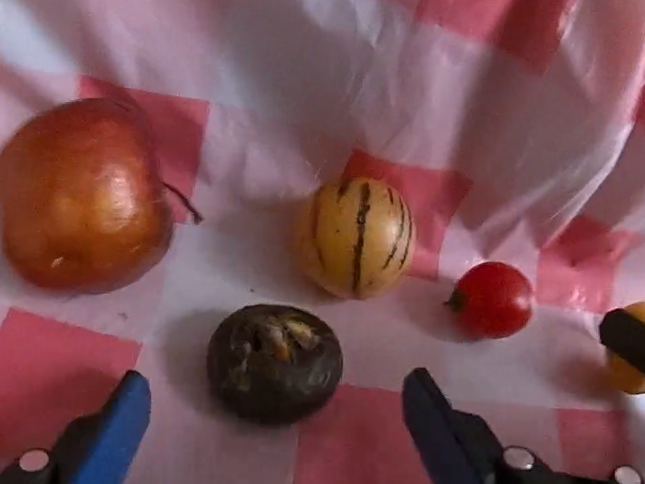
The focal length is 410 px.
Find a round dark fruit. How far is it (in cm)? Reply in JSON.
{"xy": [274, 361], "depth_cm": 11.8}
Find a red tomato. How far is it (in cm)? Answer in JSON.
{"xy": [490, 300], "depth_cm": 14.8}
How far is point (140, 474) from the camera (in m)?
0.109
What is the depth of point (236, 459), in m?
0.118
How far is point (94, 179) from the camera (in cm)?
10.6
